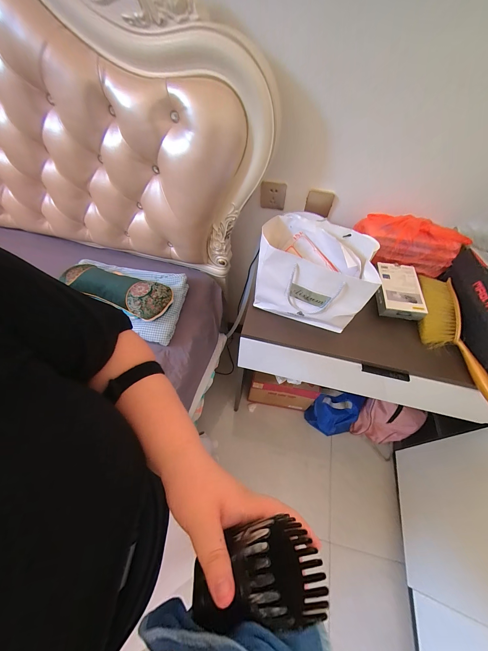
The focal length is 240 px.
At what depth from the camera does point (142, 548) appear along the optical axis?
29.1 cm

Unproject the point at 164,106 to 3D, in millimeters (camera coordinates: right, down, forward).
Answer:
(-185, -508, 559)

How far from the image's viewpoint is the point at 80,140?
677 millimetres

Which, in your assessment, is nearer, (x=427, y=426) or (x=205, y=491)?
(x=205, y=491)

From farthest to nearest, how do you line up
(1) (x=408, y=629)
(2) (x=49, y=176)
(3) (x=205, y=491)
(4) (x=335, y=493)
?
(4) (x=335, y=493)
(1) (x=408, y=629)
(2) (x=49, y=176)
(3) (x=205, y=491)

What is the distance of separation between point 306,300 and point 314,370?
0.228 metres

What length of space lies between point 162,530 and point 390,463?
1.222m

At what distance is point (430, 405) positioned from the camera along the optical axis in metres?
0.723

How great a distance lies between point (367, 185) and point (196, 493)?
1.069 metres

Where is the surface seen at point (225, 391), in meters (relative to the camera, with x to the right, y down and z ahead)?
(-0.108, 0.381, 1.402)

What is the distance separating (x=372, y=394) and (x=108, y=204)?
3.532 ft

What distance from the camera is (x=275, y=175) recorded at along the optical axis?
2.590 ft

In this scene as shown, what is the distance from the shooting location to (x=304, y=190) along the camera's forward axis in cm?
85.9

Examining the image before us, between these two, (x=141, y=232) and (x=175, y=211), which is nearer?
(x=175, y=211)

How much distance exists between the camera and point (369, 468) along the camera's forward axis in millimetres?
1199

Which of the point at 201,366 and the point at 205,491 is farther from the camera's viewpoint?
the point at 201,366

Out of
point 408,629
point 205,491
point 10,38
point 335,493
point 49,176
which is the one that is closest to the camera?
point 205,491

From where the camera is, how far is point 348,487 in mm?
1200

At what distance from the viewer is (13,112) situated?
651mm

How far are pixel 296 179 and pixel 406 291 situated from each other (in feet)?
1.662

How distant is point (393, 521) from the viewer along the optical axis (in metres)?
1.053

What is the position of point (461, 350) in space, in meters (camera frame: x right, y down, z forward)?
(0.565, 0.064, 0.626)

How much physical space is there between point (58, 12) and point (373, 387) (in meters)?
1.138
